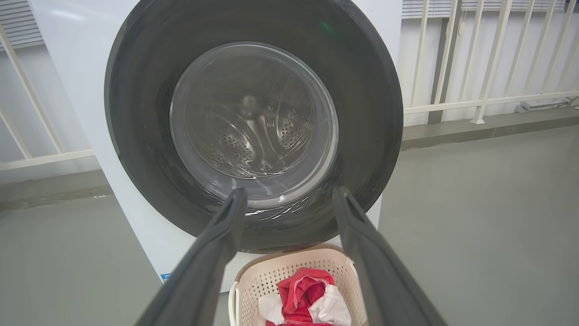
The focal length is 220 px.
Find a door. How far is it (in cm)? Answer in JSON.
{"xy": [362, 113], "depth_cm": 38.5}
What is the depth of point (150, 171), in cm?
41.5
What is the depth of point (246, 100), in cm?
44.9
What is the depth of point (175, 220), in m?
0.465
